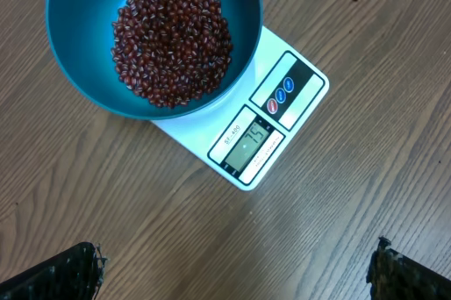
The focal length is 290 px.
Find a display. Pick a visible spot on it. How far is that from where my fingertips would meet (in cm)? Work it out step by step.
Where the fingertips would meet: at (235, 259), depth ≈ 9.5 cm
Display: at (247, 146), depth ≈ 30.0 cm
Forward = object depth − fingertip depth = 30.0 − 9.5 = 20.5 cm
Right of the fingertips ≈ 1.1 cm
Down from the fingertips ≈ -4.7 cm
Total distance = √(forward² + right² + down²) = √(20.5² + 1.1² + (-4.7)²) = 21.1 cm
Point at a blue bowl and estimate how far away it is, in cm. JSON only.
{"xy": [80, 18], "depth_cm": 24.9}
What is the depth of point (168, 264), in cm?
31.2
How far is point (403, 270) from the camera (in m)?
0.080
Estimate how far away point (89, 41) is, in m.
0.260
